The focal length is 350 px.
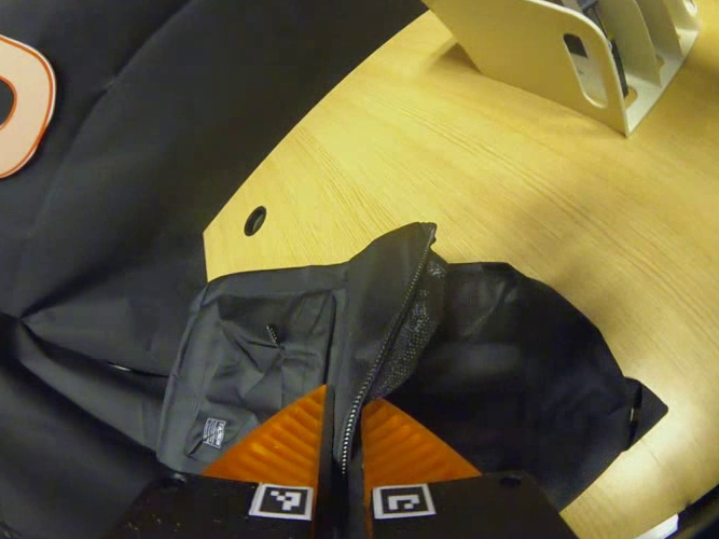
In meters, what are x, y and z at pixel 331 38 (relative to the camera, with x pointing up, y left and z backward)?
(0.455, 0.039, -0.471)

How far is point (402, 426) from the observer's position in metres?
0.11

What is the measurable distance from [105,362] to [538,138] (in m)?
1.06

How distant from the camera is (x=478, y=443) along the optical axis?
0.18 meters

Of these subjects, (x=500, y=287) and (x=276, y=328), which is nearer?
(x=500, y=287)

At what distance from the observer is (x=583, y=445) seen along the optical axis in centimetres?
15.4

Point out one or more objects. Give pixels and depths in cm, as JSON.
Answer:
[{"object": "black schoolbag", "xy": [289, 344], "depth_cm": 31.2}, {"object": "wooden table", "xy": [505, 170], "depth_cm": 30.9}]

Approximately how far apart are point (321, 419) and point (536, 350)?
0.502 feet

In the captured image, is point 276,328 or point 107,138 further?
point 107,138

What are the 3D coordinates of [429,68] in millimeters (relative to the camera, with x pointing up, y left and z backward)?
(340, -113, -429)

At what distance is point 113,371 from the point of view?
0.68m

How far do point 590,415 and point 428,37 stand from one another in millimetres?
625

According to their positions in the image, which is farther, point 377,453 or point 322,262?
point 322,262

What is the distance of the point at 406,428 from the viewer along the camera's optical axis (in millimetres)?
107

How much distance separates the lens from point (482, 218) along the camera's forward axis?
0.31 metres

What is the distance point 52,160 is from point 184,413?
0.51m

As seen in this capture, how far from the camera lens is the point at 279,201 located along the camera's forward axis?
1.751 feet

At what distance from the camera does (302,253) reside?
1.477ft
